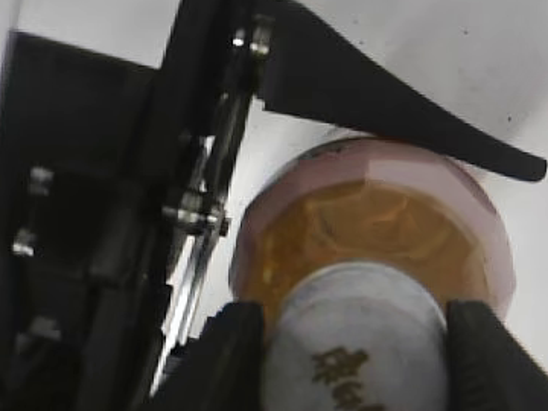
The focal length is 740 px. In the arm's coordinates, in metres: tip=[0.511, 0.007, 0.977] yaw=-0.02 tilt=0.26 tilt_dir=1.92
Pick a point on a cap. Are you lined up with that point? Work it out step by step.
Cap: at (353, 372)
Going straight down, the gripper lands at: (357, 361)
Offset right in the image ≈ 0.001 m
Offset up in the image ≈ 0.005 m
Image right, in the arm's axes = (cos(yaw), sin(yaw)) = (cos(-0.02), sin(-0.02)) = (1.000, -0.020)
Image up, in the arm's axes = (-sin(yaw), cos(yaw)) = (0.020, 1.000)
Move = offset right * image right + offset up * image up = 0.001 * (1.000, -0.020) + 0.005 * (0.020, 1.000) = (0.001, 0.005) m
Target = tip + move = (0.511, 0.007) + (0.001, 0.005) = (0.512, 0.012) m
Distance to move = sqrt(0.001^2 + 0.005^2) = 0.005 m
Lined up (within 0.02 m)? 0.005 < 0.02, so yes
